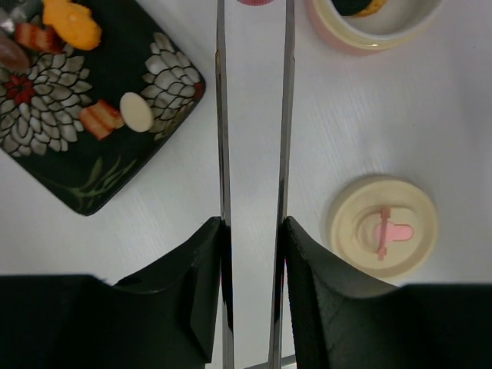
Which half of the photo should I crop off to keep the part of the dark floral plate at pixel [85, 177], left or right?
right

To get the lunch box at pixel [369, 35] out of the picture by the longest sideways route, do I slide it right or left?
left

